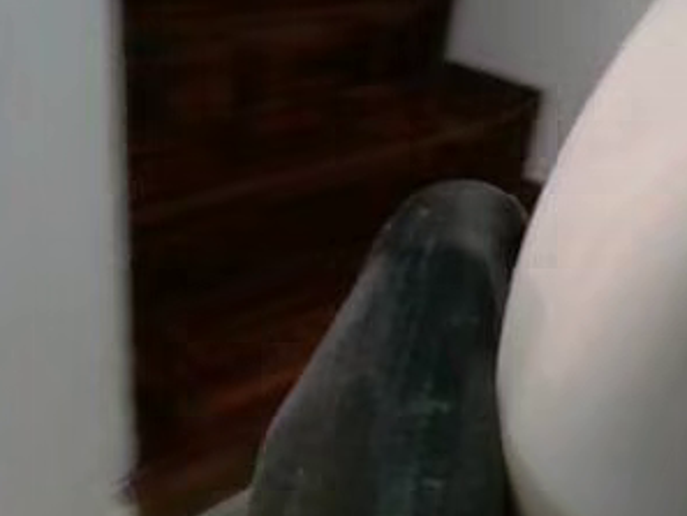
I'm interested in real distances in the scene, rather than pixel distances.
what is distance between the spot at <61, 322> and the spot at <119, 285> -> 5.9 cm
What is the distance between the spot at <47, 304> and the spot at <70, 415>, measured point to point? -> 11.6 cm
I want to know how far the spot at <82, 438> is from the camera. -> 93.5 cm
